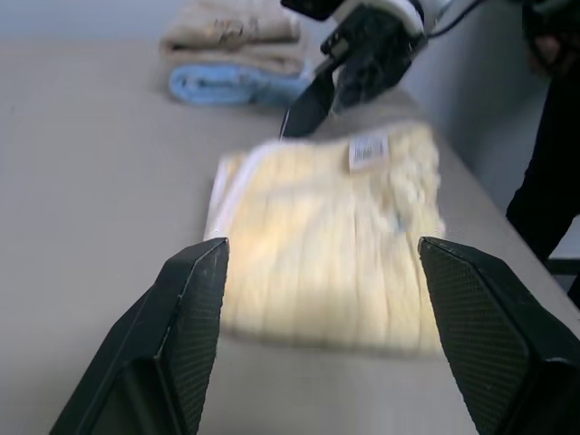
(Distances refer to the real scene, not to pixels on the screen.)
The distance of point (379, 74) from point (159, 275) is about 23.1 cm.
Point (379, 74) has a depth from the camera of 25.3 cm.
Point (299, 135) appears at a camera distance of 29.2 cm.
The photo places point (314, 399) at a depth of 14.0 cm.
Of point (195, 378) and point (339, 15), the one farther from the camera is point (339, 15).
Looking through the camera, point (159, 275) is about 7.5 cm away.
